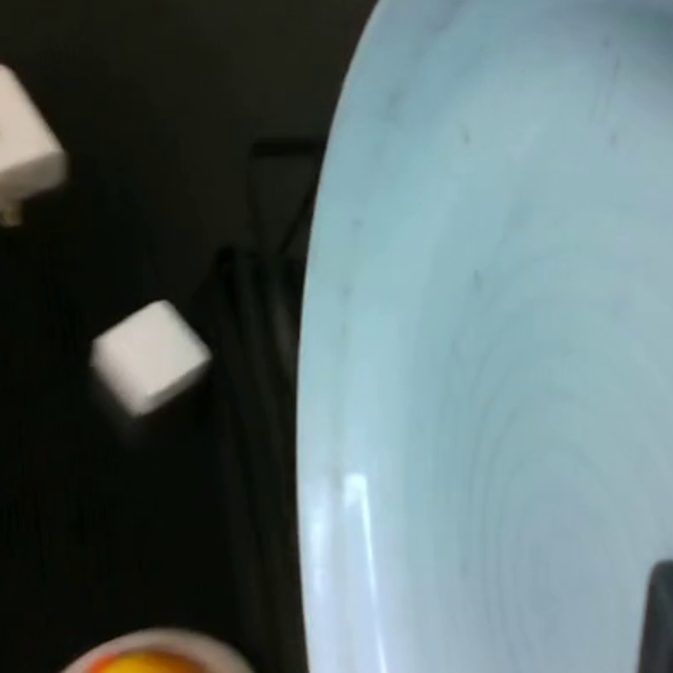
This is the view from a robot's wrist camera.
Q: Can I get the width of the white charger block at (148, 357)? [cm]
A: It measures about 4.5 centimetres.
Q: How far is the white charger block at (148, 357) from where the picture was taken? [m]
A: Looks like 0.453 metres.
